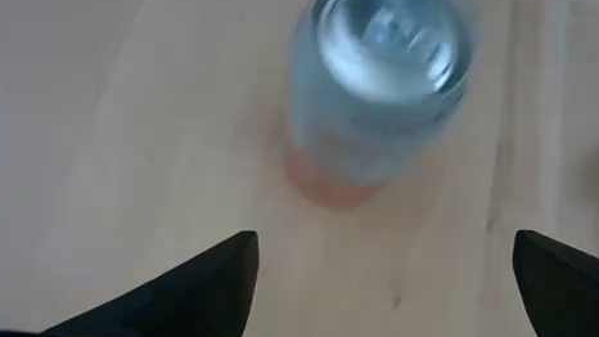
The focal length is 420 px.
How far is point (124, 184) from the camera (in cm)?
22.0
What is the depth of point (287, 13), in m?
0.263
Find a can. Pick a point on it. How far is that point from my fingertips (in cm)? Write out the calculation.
Where the fingertips would meet: at (381, 248), depth ≈ 11.0 cm
Can: at (381, 55), depth ≈ 13.3 cm
Ahead = object depth − fingertip depth = 13.3 − 11.0 = 2.3 cm
Right of the fingertips ≈ 0.2 cm
Down from the fingertips ≈ -5.7 cm
Total distance = √(ahead² + right² + down²) = √(2.3² + 0.2² + (-5.7)²) = 6.1 cm
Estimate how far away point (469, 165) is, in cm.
26.3
